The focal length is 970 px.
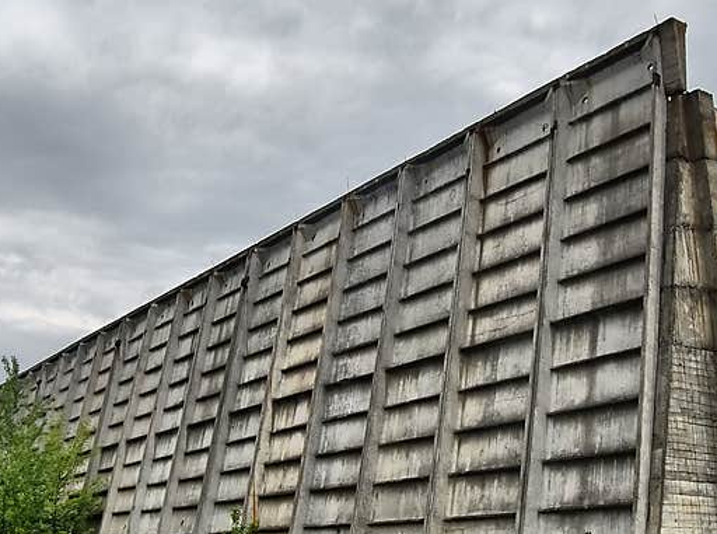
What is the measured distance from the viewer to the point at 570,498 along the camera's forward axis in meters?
12.7

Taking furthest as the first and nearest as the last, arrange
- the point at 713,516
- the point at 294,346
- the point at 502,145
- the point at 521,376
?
1. the point at 294,346
2. the point at 502,145
3. the point at 521,376
4. the point at 713,516

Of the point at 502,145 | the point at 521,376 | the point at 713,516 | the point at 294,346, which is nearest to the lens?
the point at 713,516

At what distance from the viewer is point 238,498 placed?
20.7m

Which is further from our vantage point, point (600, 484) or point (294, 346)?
point (294, 346)

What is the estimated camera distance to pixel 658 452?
11843mm

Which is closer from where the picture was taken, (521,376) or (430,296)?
(521,376)

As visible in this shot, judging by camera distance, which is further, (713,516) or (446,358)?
(446,358)

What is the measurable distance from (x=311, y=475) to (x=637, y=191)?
8.43 m

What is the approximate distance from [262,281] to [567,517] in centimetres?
1256

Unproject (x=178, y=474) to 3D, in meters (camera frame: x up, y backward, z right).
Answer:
(-5.06, -23.60, -4.40)

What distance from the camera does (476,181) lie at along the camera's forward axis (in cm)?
1712

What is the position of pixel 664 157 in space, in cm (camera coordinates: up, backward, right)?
(154, -1376, 431)

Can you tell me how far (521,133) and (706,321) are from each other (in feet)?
17.0

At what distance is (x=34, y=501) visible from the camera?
2424 centimetres

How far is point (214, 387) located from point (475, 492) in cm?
1076

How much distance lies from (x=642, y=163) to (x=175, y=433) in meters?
15.2

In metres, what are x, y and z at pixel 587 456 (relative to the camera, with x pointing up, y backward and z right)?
(-2.50, -12.69, 3.03)

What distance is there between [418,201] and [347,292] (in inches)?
99.9

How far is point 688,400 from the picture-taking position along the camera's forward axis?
12.3 metres

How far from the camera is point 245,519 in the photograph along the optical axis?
19.8 meters

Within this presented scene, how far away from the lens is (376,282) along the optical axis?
754 inches

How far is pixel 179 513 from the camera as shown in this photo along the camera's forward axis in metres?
23.0
